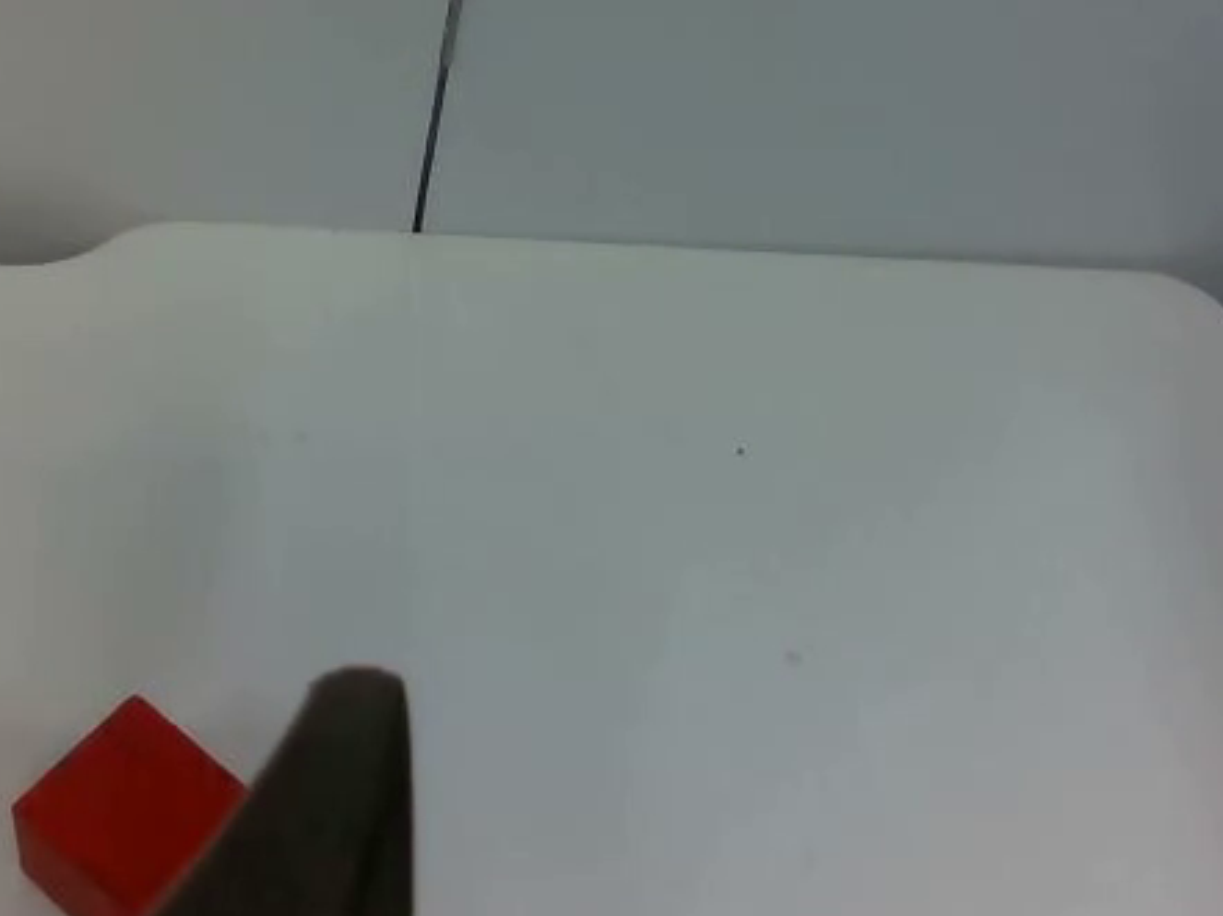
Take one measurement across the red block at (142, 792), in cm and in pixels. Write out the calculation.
Actual size ≈ 6.4 cm
Endpoints: (50, 898), (193, 736)
Apparent size = √((193 - 50)² + (898 - 736)²) = 216 px
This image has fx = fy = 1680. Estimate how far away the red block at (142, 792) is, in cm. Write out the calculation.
Distance = focal length · actual size / apparent size = 1680 · 6.4 / 216 = 49.8 cm
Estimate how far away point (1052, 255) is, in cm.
77.7
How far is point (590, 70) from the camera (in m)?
0.667
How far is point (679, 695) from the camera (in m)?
0.602
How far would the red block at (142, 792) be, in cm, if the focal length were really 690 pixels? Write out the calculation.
Distance = focal length · actual size / apparent size = 690 · 6.4 / 216 = 20.4 cm
